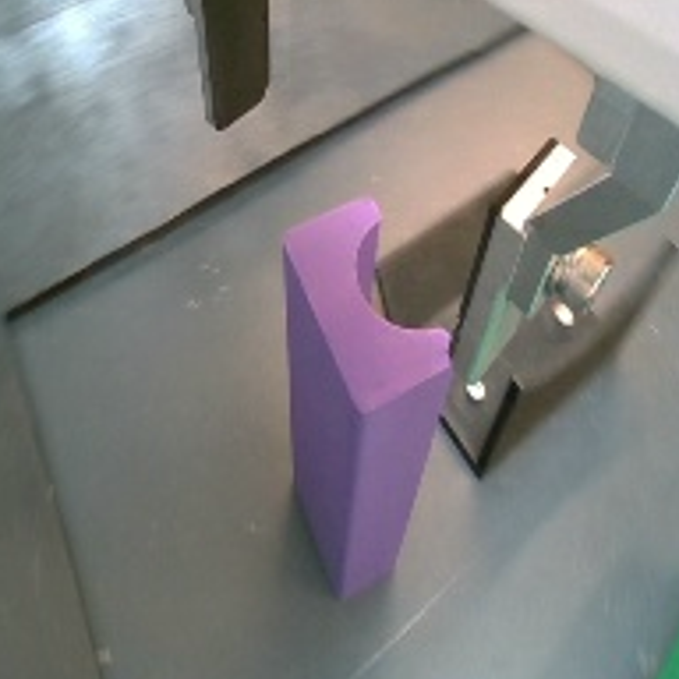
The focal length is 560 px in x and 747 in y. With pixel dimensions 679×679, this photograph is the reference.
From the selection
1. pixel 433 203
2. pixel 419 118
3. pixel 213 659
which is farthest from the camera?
pixel 419 118

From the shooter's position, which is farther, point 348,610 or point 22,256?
point 22,256

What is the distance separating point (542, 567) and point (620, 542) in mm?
46

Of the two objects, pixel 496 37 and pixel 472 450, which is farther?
pixel 496 37

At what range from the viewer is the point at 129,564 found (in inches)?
11.28

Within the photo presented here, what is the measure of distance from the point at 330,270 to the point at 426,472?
162 mm

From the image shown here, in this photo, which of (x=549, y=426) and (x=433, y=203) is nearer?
(x=549, y=426)

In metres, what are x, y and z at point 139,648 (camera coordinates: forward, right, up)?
(0.269, -0.098, -0.114)

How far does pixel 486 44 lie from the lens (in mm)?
490

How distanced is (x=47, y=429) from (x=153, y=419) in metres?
0.06

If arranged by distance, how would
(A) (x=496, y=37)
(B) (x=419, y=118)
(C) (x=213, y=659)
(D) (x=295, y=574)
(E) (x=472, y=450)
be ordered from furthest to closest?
(A) (x=496, y=37)
(B) (x=419, y=118)
(E) (x=472, y=450)
(D) (x=295, y=574)
(C) (x=213, y=659)

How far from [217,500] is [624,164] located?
10.05 inches

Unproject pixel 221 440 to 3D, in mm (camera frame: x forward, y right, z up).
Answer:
(321, -69, -44)

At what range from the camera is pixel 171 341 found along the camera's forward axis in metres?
0.35

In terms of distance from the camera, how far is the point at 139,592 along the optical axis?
0.921 ft

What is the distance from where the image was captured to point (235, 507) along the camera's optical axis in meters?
0.30

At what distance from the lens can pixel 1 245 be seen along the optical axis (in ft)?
1.10

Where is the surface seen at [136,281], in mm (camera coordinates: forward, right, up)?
(367, -138, 30)

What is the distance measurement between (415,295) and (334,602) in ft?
0.48

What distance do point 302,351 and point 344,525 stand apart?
0.06m

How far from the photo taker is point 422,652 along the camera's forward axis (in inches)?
10.91

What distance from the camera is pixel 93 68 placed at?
35.2 cm

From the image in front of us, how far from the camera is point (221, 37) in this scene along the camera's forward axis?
0.15 meters
